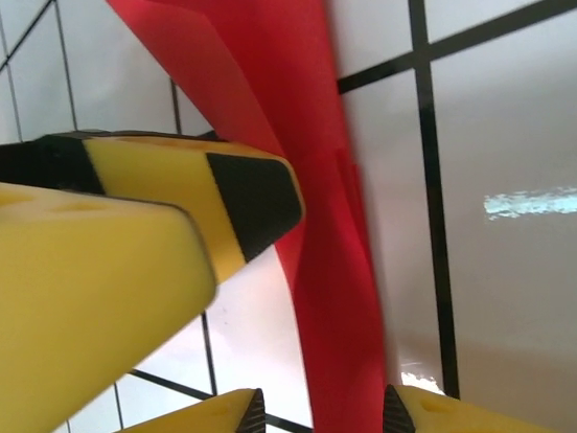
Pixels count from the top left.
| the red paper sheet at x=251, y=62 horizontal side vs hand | Left |
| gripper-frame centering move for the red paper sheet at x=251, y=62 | 0.020 m to the left, then 0.069 m up |
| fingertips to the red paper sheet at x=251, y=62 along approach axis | 0.060 m |
